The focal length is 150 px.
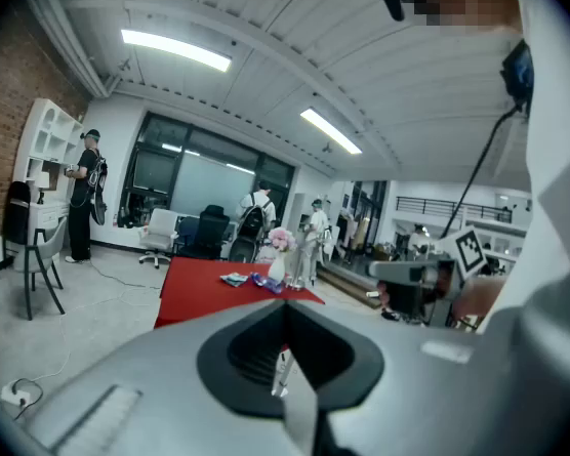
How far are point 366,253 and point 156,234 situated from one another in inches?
215.85

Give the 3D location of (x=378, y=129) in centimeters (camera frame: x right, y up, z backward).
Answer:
(149.7, 156.2, -200.0)

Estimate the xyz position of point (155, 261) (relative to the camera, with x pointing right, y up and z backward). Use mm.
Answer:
(-2036, -542, -1996)

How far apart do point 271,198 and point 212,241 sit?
1.97 metres

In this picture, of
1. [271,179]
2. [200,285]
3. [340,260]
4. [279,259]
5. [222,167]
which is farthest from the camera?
[340,260]

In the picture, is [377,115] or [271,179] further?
[271,179]

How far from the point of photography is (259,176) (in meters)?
3.63

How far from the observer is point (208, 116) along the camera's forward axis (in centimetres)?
236.0

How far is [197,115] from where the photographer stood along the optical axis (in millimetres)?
2252

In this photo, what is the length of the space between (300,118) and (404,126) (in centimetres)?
167.5

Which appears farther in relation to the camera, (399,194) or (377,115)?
(399,194)

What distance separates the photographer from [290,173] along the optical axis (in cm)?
409.7

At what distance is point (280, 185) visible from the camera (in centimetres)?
396.9

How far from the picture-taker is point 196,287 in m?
0.66

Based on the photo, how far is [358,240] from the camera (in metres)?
4.53

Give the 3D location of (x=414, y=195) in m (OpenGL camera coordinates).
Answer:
(3.884, 0.967, -3.811)

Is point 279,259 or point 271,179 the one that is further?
point 271,179

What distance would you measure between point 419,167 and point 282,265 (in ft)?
11.51

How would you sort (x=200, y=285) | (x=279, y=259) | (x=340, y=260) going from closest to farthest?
(x=200, y=285), (x=279, y=259), (x=340, y=260)

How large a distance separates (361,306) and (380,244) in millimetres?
2459

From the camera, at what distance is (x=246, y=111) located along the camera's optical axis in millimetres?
2405

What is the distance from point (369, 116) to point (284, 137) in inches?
75.72

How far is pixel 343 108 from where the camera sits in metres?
1.60
